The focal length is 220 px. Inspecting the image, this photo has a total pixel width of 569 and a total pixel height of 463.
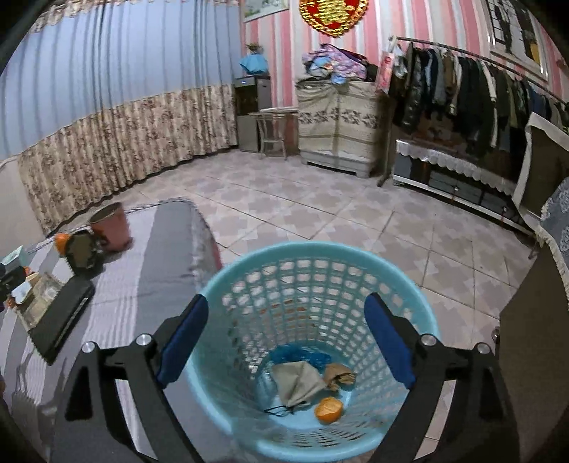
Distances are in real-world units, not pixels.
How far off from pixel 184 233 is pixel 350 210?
1173 mm

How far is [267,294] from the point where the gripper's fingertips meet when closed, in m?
0.171

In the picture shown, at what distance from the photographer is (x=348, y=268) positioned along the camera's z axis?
0.895ft

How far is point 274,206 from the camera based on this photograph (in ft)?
4.661

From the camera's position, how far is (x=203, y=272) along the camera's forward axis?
0.986 ft

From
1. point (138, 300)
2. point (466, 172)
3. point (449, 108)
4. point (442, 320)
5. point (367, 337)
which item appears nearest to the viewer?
point (138, 300)

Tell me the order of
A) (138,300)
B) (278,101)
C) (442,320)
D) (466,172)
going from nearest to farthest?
(138,300) < (442,320) < (466,172) < (278,101)

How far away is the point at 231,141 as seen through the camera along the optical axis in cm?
278.2

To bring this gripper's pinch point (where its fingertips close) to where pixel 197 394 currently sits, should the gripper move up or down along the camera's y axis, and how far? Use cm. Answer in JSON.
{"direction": "down", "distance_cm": 8.8}

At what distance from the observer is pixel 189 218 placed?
0.394 metres

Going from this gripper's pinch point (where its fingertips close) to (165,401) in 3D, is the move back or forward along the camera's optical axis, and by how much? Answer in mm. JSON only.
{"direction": "back", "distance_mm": 88}

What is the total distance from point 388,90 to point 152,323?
1808 mm

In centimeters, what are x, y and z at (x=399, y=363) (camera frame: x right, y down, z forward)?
(4.3, 4.9, 6.4)

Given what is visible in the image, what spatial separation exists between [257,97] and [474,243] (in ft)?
8.593

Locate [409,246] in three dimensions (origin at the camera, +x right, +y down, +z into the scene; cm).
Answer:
(65.8, 6.8, 103.4)

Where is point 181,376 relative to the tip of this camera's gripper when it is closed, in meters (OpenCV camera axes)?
(-0.094, 0.091, 0.020)

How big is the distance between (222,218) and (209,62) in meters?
2.214

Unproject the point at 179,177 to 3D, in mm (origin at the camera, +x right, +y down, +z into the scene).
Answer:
(-1108, -588, 2054)

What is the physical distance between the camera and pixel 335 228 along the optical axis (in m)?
1.190

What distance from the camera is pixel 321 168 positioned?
2.034 metres

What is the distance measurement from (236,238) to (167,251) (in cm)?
84.5

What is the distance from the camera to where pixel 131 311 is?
8.10 inches

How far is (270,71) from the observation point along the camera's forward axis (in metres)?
2.233

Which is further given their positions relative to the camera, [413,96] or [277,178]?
[277,178]

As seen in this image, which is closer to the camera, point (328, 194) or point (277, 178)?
point (328, 194)

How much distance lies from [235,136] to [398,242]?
8.442 ft

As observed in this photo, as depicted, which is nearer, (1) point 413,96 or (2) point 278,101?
(1) point 413,96
